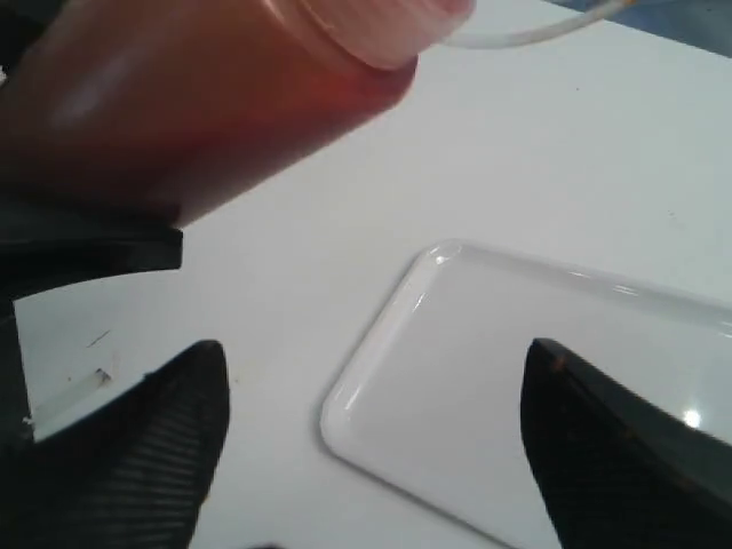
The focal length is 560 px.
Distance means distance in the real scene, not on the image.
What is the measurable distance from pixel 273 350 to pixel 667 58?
19.41 inches

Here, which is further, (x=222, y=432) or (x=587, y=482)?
(x=222, y=432)

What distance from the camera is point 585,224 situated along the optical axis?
17.91 inches

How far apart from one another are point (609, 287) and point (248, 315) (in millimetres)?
280

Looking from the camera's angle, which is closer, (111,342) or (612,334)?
(612,334)

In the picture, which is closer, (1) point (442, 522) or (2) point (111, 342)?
(1) point (442, 522)

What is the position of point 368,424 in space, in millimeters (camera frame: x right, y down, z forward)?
(2, 115, 374)

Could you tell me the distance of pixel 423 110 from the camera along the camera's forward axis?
624 millimetres

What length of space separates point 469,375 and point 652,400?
0.11 metres

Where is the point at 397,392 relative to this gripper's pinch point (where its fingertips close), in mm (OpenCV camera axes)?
(21, 63, 265)

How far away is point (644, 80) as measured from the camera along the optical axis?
0.57 metres

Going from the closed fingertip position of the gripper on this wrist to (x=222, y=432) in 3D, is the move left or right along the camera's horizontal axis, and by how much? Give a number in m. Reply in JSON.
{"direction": "left", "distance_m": 0.031}

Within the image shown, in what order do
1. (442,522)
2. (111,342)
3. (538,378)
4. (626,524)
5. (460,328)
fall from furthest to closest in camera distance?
(111,342)
(460,328)
(442,522)
(538,378)
(626,524)

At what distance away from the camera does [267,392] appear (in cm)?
41.1

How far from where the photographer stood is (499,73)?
640mm

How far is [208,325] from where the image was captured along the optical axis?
1.548 feet

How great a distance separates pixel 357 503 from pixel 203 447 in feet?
0.87

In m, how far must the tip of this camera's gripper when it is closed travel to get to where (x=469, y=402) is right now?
0.27

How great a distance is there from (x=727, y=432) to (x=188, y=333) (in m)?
0.38

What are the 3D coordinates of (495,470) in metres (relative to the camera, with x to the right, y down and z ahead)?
(0.077, 0.130, 0.335)

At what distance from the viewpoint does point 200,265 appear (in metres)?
0.53

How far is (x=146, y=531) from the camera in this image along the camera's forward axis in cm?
8.2

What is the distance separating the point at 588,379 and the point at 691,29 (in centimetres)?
125.1

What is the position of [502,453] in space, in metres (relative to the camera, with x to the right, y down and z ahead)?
(0.083, 0.122, 0.341)

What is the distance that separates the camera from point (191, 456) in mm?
100

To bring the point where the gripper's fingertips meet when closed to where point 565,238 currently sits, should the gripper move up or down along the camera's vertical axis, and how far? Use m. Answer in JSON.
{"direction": "up", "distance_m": 0.044}

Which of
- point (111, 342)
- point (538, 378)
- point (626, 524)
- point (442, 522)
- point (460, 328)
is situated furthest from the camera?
point (111, 342)
